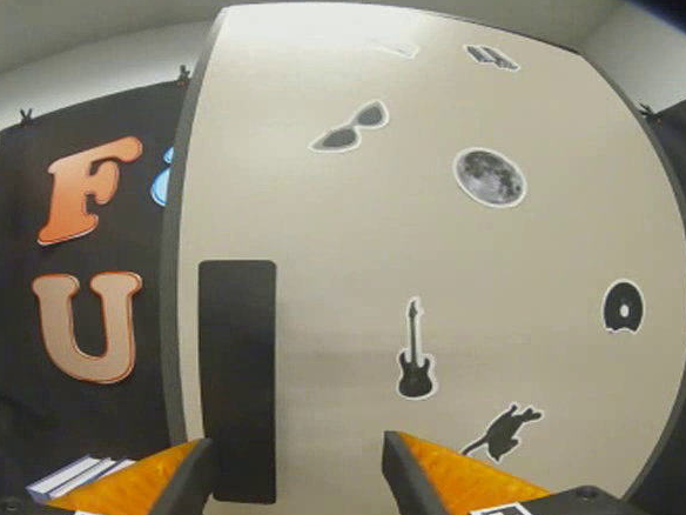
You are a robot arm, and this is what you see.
Q1. Estimate the distance from the camera to the surface at column 99, row 201.
a. 20.8 in
b. 31.7 in
A1. b.

Q2. farther from camera: the surface at column 132, row 306 than the surface at column 31, row 154?
a. Yes
b. No
A2. b.

Q3. Straight-line distance, the surface at column 68, row 232 to the surface at column 9, row 392?
a. 5.5 in
b. 19.9 in
c. 10.5 in
A3. b.

Q4. Give me the range from the camera to the surface at column 68, row 232.
a. 15.7 in
b. 8.1 in
c. 30.7 in
A4. c.

Q5. What distance separates the surface at column 33, row 173 from the camera?
a. 80.8 in
b. 21.5 in
c. 51.9 in
d. 33.4 in
A5. d.

Q6. From this vantage point, how far off is the surface at column 107, row 314?
a. 28.2 in
b. 47.7 in
c. 9.9 in
d. 16.7 in
A6. a.

